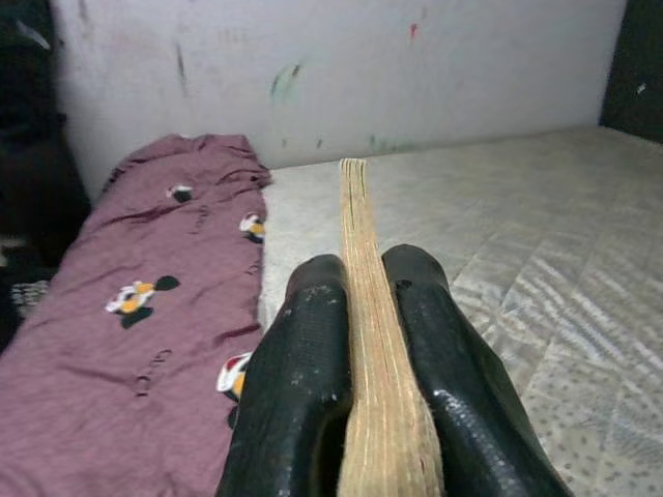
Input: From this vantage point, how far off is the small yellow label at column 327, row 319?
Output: No small yellow label in view, so I can't say.
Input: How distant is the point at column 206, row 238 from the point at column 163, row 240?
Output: About 10.1 cm.
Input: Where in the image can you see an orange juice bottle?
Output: I can't see the orange juice bottle here.
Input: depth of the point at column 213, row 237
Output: I'd estimate 96.2 cm.
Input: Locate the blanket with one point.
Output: column 146, row 343
